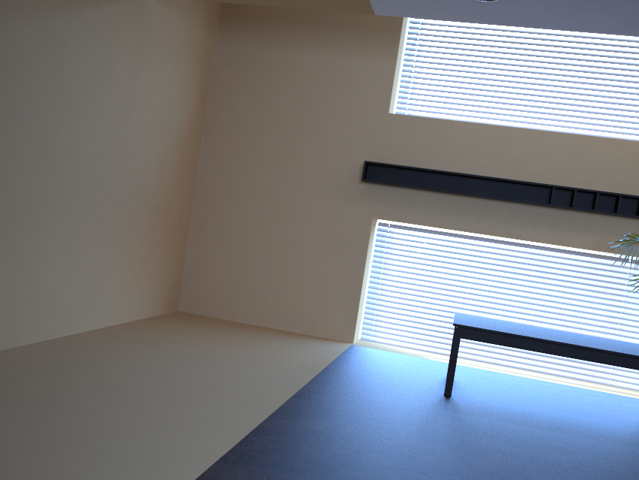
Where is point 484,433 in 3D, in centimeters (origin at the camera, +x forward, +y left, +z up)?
(447, -112, -131)

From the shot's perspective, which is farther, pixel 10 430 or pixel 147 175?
pixel 147 175

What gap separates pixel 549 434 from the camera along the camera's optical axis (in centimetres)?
470

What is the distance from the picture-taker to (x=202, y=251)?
25.2 ft

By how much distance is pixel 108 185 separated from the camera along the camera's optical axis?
5875mm

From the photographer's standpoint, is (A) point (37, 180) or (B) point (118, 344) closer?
(A) point (37, 180)

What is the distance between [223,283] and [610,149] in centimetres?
438

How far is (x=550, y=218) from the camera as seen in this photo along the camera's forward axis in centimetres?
686

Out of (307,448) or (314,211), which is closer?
(307,448)

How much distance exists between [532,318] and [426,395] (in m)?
2.42

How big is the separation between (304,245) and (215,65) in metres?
2.30

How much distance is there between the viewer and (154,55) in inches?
250

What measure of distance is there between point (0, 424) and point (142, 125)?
11.7ft

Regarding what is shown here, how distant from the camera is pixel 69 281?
5.49m

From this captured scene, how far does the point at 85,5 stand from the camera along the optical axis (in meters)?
5.18

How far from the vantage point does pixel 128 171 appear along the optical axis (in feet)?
20.3

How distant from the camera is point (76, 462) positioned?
3.00 m

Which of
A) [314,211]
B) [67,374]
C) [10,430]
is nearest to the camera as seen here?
[10,430]

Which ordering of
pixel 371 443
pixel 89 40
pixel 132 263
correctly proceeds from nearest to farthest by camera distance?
pixel 371 443 < pixel 89 40 < pixel 132 263

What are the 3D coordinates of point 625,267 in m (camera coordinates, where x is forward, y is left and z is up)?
(7.02, -3.24, -0.29)

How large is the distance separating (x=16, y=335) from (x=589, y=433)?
432cm

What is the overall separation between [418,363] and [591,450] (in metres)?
2.36

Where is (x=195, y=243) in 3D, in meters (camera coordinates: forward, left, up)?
(7.70, 1.44, -0.04)
